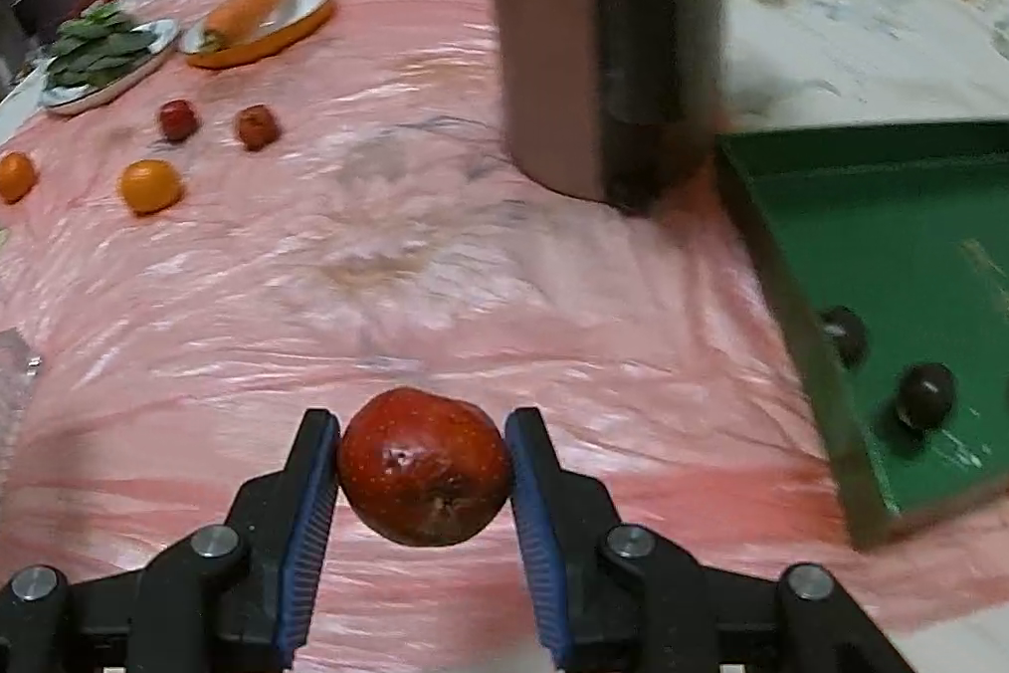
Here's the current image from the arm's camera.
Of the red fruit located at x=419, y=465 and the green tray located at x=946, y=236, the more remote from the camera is the green tray.
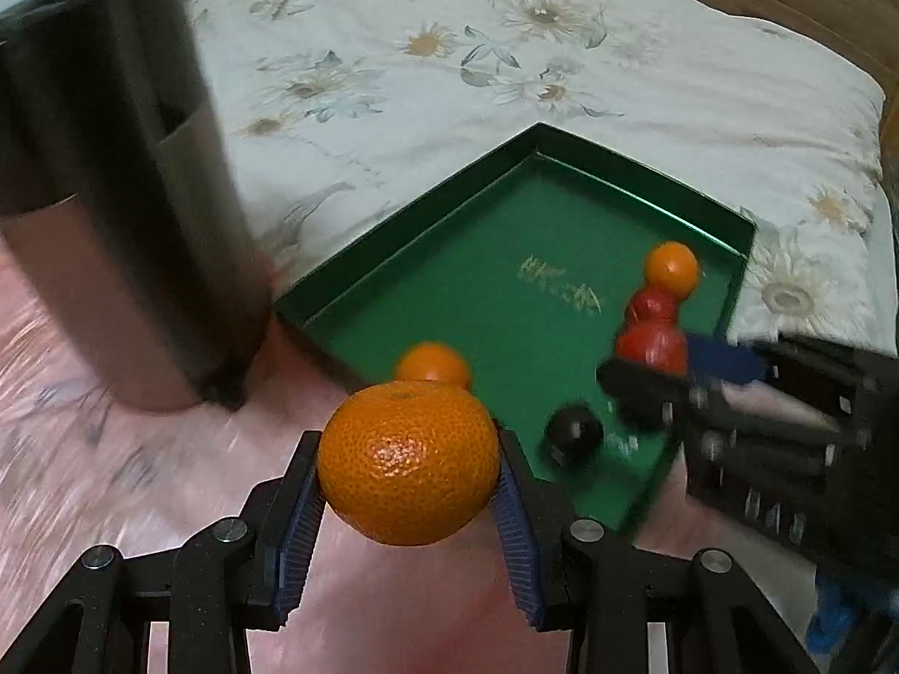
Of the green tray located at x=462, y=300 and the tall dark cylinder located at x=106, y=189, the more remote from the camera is the green tray.
